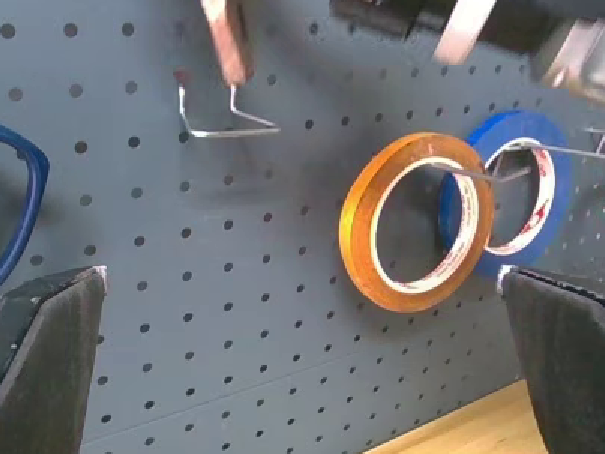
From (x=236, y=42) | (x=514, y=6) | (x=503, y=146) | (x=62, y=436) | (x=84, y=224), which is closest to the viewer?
(x=62, y=436)

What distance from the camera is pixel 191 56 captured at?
0.860ft

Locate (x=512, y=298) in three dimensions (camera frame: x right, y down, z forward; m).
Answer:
(0.038, 0.013, 0.109)

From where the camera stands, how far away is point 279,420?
0.38 m

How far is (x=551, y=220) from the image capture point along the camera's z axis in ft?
1.40

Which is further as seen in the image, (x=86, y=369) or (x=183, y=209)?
(x=183, y=209)

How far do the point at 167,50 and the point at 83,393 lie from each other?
195 mm

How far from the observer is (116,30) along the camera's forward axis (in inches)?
9.46

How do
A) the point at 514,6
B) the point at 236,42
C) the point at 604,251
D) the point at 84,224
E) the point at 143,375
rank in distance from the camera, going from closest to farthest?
the point at 514,6, the point at 236,42, the point at 84,224, the point at 143,375, the point at 604,251

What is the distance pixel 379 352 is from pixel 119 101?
0.825 feet

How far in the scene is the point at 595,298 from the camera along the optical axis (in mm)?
86

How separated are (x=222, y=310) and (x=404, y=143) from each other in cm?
13.3

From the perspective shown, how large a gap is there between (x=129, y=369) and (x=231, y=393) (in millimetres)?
71

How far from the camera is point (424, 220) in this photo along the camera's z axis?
1.270ft

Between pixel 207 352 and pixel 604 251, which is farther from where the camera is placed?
pixel 604 251

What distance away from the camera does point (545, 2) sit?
167 mm

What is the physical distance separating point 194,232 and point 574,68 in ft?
0.60

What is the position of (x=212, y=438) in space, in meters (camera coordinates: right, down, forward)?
(-0.055, 0.128, 0.351)

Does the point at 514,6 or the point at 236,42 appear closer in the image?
the point at 514,6

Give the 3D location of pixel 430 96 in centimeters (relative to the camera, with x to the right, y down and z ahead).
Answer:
(7.4, -7.6, 35.4)

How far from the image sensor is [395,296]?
0.34m

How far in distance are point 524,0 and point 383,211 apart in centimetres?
19.8

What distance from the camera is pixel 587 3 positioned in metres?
0.16
